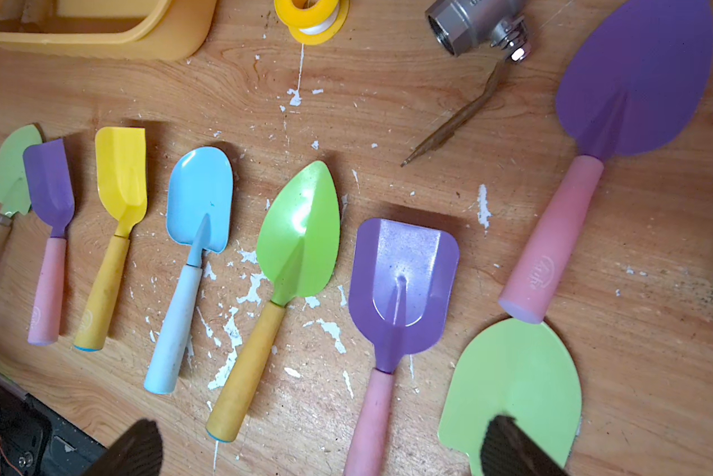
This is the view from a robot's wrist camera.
Input: The gripper needs to line up with the purple shovel at pixel x=407, y=256; what side-to-side move does that take?
A. right by 0.06 metres
B. left by 0.06 metres
Output: A
Input: Current distance from fingertips to the yellow shovel at pixel x=118, y=143?
A. 3.91 metres
B. 0.37 metres
C. 1.78 metres
D. 0.81 metres
Output: B
Input: how far forward must the claw go to be level with the purple shovel at pixel x=407, y=256
A. 0.17 metres
B. 0.12 metres
Output: A
